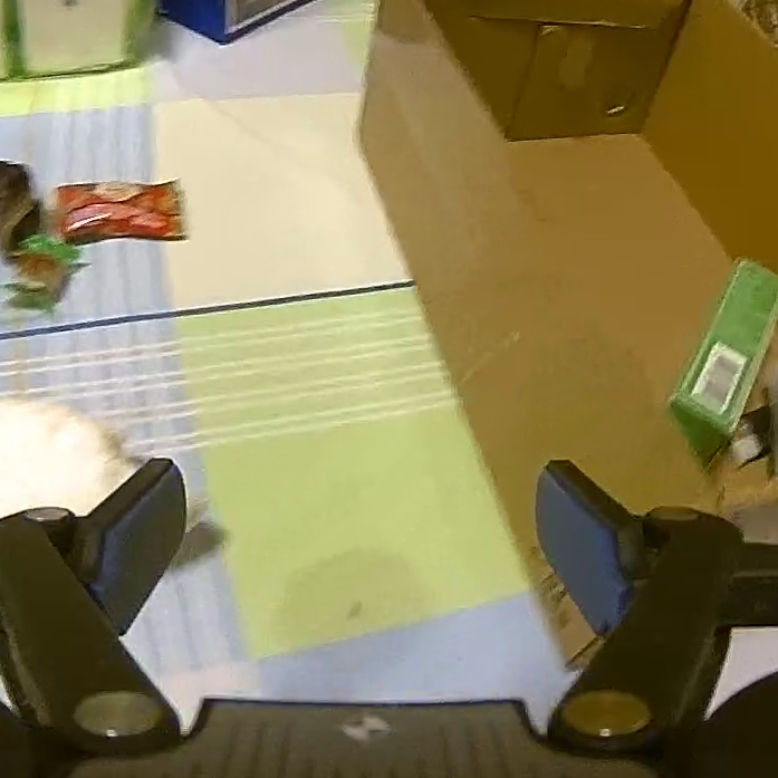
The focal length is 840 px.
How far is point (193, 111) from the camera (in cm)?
51.2
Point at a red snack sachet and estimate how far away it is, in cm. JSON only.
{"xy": [119, 213], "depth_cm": 42.1}
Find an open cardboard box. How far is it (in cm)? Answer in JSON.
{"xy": [611, 236], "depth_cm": 48.6}
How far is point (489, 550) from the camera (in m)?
0.332
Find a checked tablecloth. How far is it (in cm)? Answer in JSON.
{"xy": [276, 414], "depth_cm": 36.6}
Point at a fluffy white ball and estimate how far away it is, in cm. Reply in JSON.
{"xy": [19, 470], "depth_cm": 27.6}
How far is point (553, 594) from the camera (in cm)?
30.2
